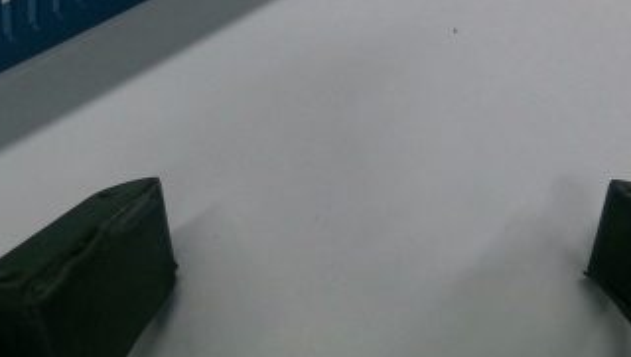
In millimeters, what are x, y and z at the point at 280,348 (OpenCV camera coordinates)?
(-7, 36, 89)

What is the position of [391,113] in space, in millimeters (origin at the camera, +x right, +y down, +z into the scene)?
(20, -17, 113)

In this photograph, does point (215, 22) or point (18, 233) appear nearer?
point (18, 233)

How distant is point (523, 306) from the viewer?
8.9 cm

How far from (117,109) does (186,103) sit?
1.8 cm

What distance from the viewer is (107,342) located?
65 mm

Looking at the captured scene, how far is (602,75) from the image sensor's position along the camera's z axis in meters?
0.114

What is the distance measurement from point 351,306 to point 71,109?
0.089m

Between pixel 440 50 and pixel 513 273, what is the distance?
0.215 ft

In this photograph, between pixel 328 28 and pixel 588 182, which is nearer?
pixel 588 182

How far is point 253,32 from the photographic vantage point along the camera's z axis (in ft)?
0.420

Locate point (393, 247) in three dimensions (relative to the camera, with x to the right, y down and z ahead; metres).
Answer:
(0.018, 0.016, 0.097)

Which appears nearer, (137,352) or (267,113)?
(137,352)

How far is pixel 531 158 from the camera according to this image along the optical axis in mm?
105

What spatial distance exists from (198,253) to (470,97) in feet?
0.263

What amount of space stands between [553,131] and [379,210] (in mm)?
52

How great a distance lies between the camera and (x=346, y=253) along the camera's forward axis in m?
0.097

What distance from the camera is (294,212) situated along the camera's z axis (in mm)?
103

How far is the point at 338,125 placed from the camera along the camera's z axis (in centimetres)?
11.2

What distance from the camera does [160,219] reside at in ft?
0.267
